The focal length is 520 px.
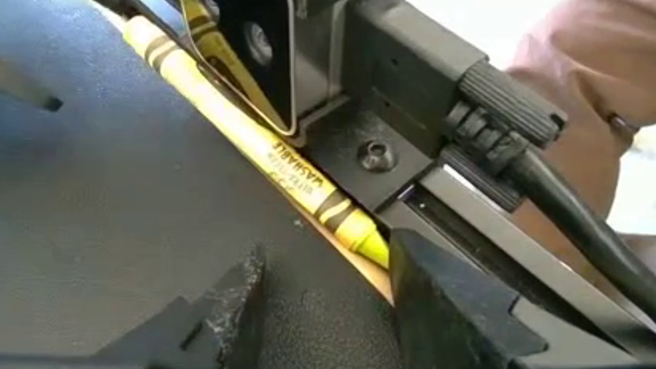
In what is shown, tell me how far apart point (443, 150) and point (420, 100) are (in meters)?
0.011

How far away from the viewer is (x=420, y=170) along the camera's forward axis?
11.4 cm

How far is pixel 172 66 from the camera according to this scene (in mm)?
110

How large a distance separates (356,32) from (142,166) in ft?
0.175

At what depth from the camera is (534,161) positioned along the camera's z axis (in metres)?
0.096

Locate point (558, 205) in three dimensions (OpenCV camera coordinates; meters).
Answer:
(0.040, 0.004, 0.095)

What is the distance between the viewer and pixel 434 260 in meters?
0.091

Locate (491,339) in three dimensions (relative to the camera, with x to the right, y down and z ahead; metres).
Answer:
(0.020, 0.019, 0.066)

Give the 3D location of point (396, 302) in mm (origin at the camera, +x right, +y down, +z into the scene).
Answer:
(12, 22, 98)

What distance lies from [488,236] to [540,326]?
3.7cm

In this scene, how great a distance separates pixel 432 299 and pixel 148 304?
0.162ft

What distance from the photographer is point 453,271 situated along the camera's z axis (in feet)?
0.287

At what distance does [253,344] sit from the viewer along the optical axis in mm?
86

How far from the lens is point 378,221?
110 mm

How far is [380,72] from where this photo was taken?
105mm

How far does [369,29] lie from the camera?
0.327ft

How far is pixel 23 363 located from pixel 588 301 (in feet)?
0.317

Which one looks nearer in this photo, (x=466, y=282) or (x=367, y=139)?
(x=466, y=282)
